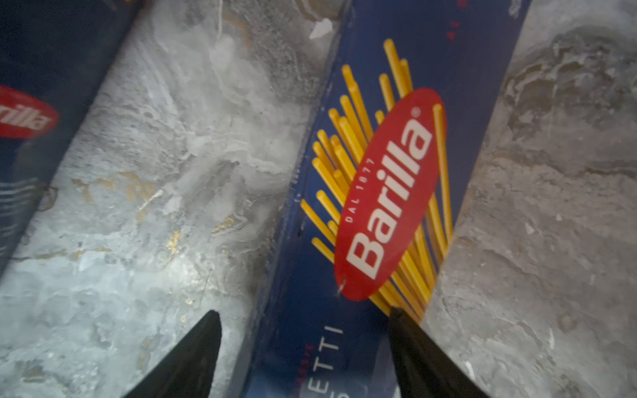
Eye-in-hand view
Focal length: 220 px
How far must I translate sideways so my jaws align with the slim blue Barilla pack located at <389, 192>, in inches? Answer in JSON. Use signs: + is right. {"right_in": 1.3}
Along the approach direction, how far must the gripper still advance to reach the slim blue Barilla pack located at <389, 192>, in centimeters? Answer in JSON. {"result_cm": 1.9}
